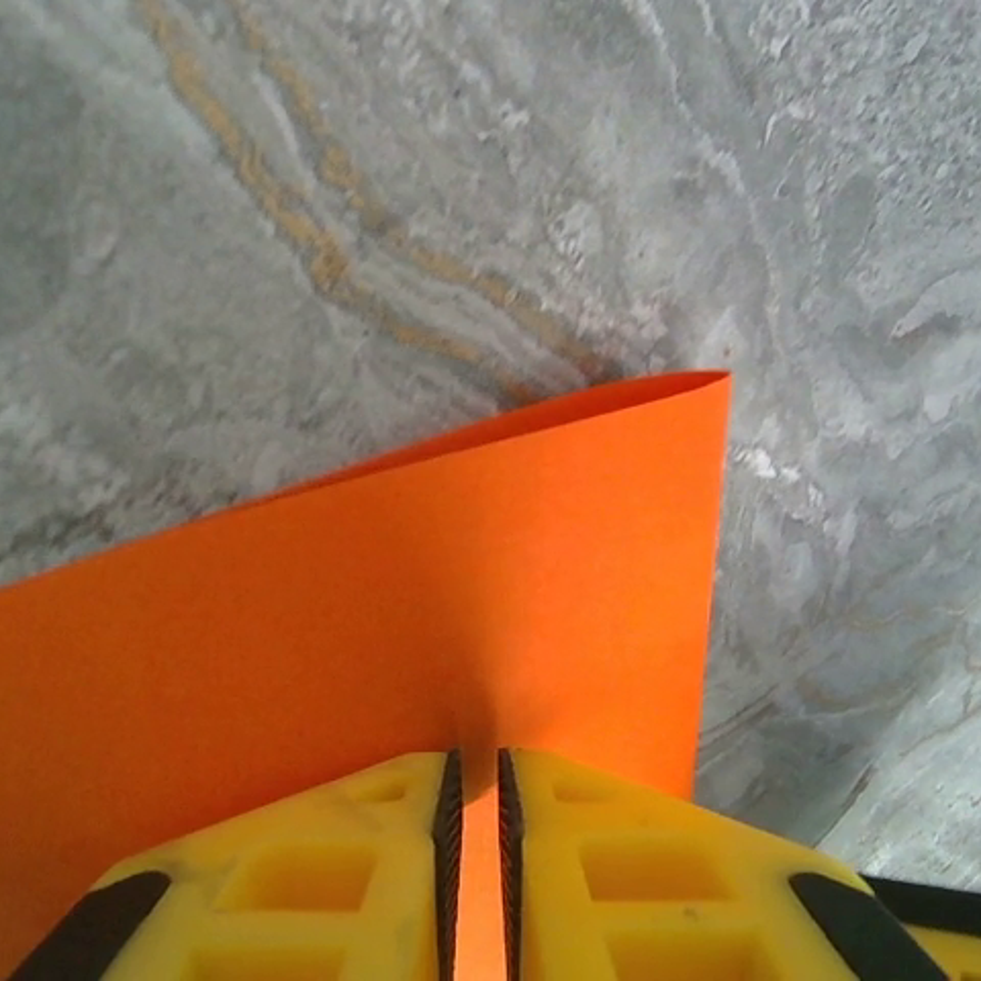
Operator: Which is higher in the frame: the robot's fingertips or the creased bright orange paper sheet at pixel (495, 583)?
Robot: The creased bright orange paper sheet at pixel (495, 583)
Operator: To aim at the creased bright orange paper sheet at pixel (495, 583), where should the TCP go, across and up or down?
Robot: Right by 0.002 metres, up by 0.025 metres
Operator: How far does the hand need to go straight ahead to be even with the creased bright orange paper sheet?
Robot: 0.006 metres
